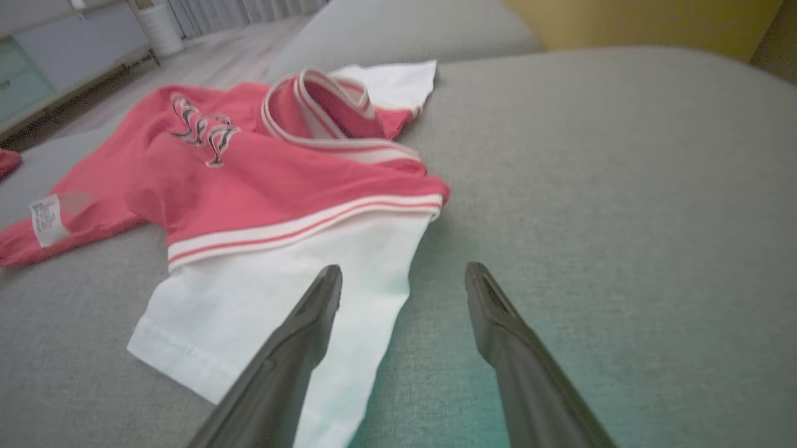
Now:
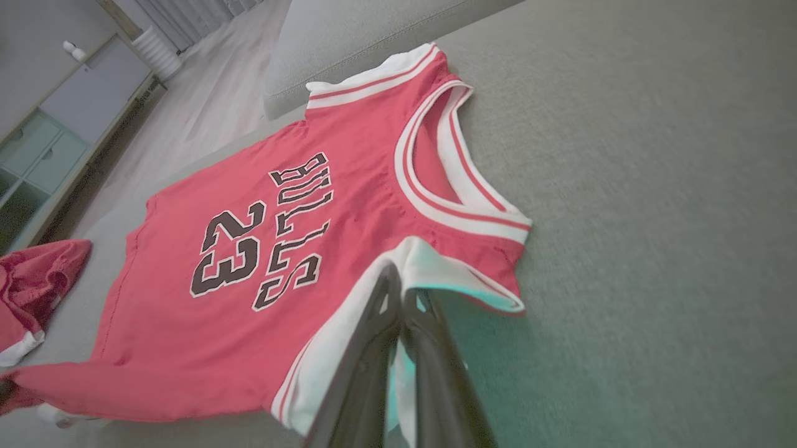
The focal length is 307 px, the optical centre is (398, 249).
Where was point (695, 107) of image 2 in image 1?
[690, 141]
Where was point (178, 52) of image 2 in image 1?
[183, 37]
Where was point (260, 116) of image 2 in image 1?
hidden
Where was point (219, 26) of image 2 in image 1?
[233, 27]
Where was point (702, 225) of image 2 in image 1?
[702, 227]
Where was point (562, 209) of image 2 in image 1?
[571, 194]
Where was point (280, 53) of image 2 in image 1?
[296, 45]
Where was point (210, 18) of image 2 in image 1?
[226, 17]
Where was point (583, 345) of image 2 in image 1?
[587, 317]
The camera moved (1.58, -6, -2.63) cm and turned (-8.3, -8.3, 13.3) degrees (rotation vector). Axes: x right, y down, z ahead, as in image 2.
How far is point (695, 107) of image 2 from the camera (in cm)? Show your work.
In image 1: (690, 141)
Lens distortion: too large to triangulate
Depth by eye ≈ 18.5 cm
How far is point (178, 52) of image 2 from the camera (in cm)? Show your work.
In image 1: (183, 37)
Lens distortion: too large to triangulate
Depth by eye ≈ 330.9 cm
